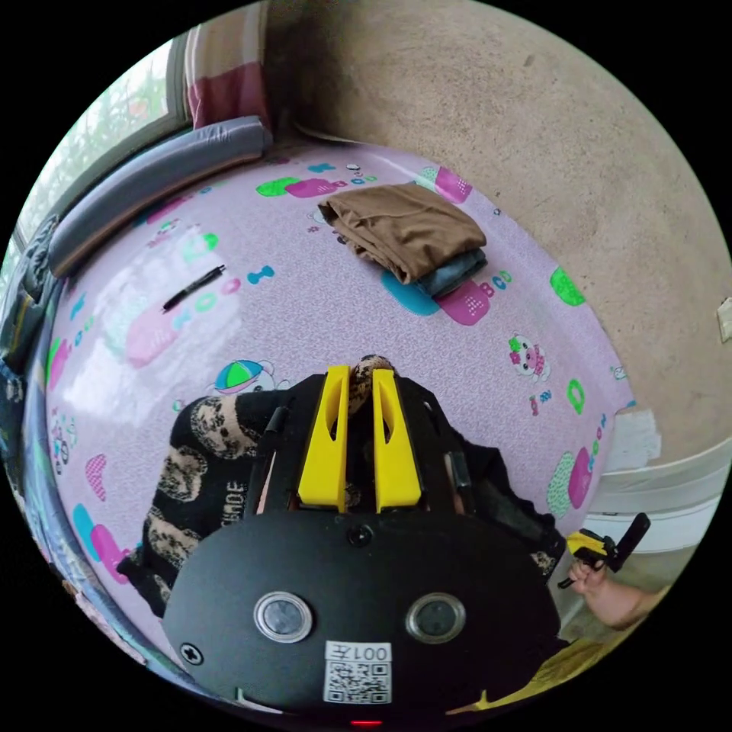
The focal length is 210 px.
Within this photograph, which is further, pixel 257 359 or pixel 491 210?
pixel 491 210

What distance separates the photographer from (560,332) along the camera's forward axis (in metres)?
0.402

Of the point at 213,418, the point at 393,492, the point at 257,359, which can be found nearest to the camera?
the point at 393,492

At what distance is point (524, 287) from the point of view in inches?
16.72

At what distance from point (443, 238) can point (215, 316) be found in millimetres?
400

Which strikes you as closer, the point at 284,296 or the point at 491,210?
the point at 284,296

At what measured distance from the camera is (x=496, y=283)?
1.328 ft

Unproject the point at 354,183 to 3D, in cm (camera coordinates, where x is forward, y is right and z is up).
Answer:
(46.7, -4.5, 53.3)

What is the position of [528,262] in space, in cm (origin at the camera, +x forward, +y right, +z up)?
(42.3, 41.3, 28.3)

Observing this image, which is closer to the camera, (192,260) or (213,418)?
(213,418)

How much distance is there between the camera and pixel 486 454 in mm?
239

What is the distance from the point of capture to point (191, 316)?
26.2 centimetres

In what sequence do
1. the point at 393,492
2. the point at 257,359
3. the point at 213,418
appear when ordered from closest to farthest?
the point at 393,492, the point at 213,418, the point at 257,359

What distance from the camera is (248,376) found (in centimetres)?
25.4

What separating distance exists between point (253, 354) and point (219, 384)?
0.062 m

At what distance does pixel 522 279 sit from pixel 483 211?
0.210 metres

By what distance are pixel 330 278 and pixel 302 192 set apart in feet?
1.098

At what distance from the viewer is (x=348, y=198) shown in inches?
12.02

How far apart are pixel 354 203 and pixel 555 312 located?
0.536 m

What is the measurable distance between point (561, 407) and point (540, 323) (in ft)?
0.639

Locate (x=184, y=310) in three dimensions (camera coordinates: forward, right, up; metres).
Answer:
(0.262, -0.303, 0.099)

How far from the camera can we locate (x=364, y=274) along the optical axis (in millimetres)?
343

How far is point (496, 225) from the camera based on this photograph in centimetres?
42.8
